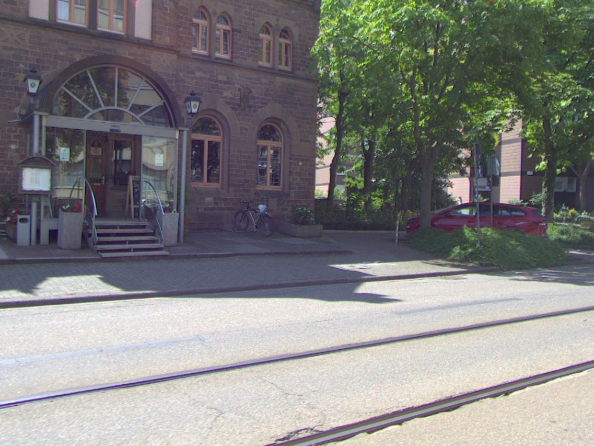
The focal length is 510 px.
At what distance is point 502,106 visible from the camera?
69.3 feet

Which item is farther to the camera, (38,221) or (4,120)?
(4,120)

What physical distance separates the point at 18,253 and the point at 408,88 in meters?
12.3

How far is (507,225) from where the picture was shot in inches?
676

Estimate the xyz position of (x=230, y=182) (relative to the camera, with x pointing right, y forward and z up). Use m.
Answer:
(-2.20, 16.78, 1.27)

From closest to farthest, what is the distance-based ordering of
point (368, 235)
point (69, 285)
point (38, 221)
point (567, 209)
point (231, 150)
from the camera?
point (69, 285), point (38, 221), point (231, 150), point (368, 235), point (567, 209)

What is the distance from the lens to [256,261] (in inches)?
453

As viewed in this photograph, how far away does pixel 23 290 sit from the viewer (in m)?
7.19

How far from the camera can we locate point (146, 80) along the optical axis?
12333 mm

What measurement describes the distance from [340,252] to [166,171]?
216 inches

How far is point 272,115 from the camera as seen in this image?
58.2 ft

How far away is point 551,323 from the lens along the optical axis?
7.10 meters

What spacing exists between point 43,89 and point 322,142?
76.9ft

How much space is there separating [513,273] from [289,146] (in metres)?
8.42

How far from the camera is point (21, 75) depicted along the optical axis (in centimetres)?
1210

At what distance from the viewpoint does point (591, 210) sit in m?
43.8

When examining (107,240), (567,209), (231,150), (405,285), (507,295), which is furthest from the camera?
(567,209)

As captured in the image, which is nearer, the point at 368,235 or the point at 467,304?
the point at 467,304

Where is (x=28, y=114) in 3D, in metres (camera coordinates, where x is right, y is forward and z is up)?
(-6.22, 11.10, 2.42)

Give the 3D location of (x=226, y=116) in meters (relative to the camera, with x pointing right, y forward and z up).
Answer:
(-2.32, 16.52, 3.32)

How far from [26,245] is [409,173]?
29721 millimetres

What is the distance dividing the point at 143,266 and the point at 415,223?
11.3 metres

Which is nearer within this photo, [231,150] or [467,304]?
[467,304]
